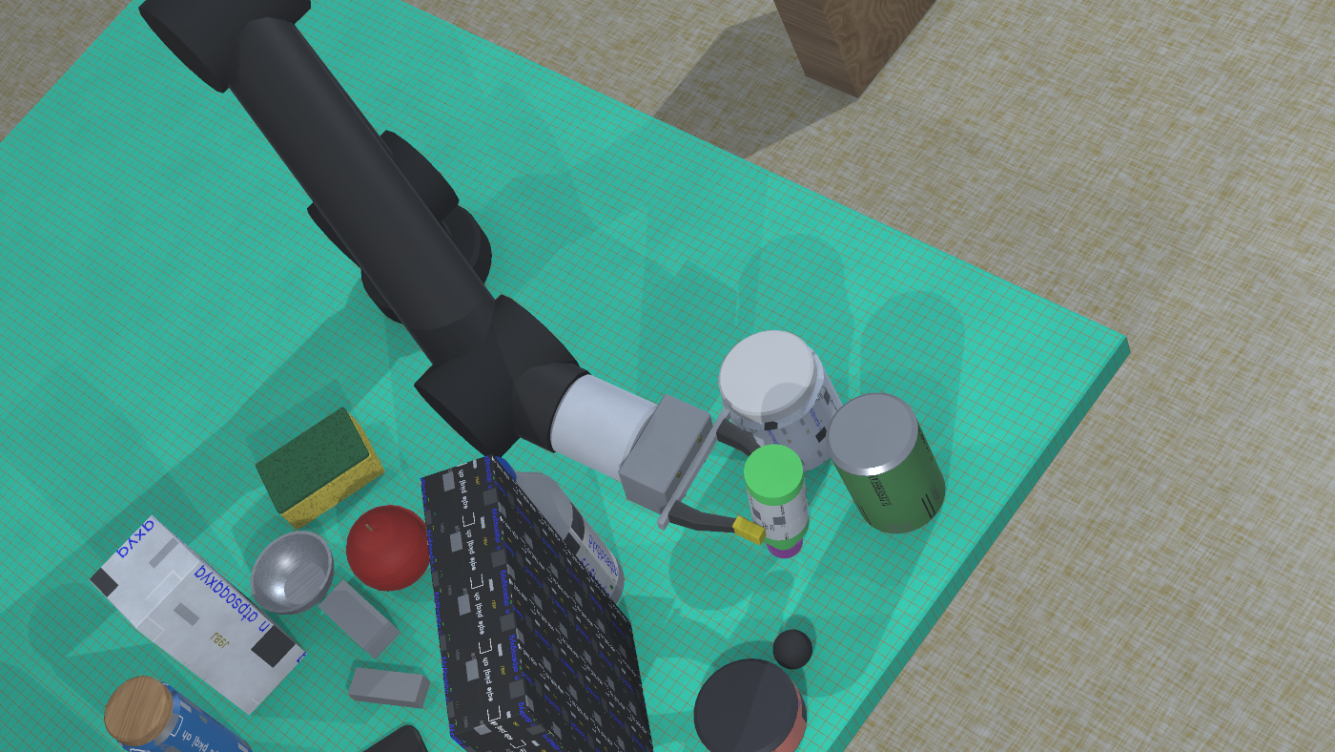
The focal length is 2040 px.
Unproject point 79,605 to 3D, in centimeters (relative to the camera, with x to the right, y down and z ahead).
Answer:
(-54.8, 21.4, 190.2)

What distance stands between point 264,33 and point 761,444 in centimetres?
52.3

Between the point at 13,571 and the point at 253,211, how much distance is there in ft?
1.416

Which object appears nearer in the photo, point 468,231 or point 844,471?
point 844,471

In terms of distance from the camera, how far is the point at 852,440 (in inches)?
62.68

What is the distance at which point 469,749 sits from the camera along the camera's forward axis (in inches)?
54.12

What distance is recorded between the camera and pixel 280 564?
183.6 cm

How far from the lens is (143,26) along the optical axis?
90.56 inches

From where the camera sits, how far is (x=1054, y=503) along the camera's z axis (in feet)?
8.464

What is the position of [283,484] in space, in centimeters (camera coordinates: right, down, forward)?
(-34.7, 9.8, 184.7)

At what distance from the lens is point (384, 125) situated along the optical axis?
2.095 meters

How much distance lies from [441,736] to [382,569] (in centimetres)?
15.1

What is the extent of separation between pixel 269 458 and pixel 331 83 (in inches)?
15.06

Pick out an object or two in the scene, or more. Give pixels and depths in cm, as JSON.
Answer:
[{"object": "can", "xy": [749, 709], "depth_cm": 158.6}, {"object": "bowl", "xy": [293, 573], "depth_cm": 183.6}]

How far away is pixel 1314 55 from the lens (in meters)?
2.798

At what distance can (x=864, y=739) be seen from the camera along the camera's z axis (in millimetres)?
2500

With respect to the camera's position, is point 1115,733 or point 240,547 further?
point 1115,733

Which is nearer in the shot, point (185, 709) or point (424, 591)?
point (185, 709)
